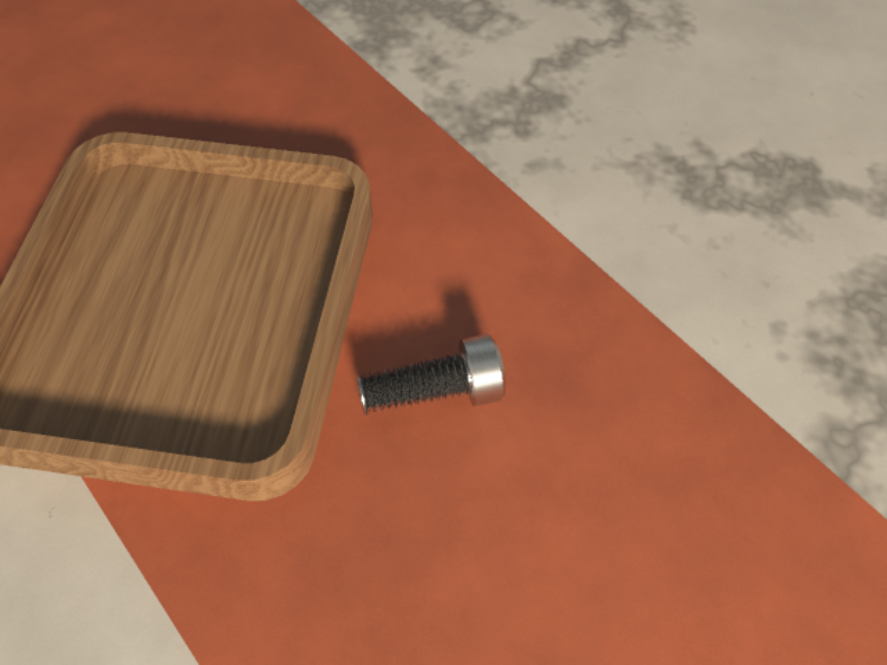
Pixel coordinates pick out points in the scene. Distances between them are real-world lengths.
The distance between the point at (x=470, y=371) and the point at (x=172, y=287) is 15.7 centimetres.
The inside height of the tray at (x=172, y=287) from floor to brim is 1.6 centimetres.
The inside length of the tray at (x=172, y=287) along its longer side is 16.7 centimetres.
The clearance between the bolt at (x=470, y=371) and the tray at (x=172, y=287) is 1.3 centimetres.
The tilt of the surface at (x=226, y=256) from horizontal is 0 degrees.
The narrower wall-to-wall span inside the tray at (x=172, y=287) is 14.5 centimetres.
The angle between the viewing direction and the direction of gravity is 32 degrees.
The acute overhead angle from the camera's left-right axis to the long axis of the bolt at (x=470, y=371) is 13 degrees.
